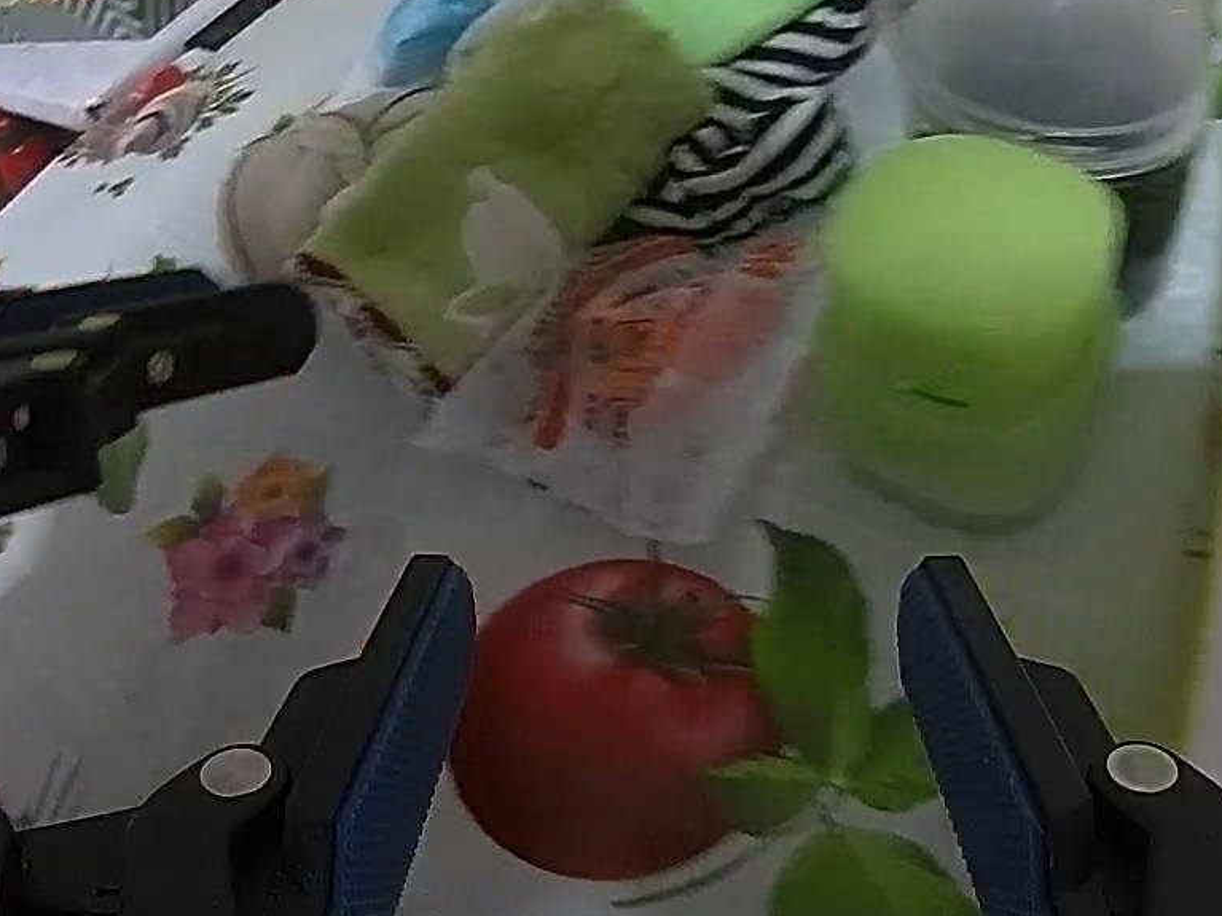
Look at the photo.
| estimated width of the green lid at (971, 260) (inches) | 1.9 |
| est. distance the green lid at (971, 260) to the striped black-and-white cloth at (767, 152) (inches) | 3.7 |
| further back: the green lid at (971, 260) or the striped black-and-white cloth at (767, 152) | striped black-and-white cloth |
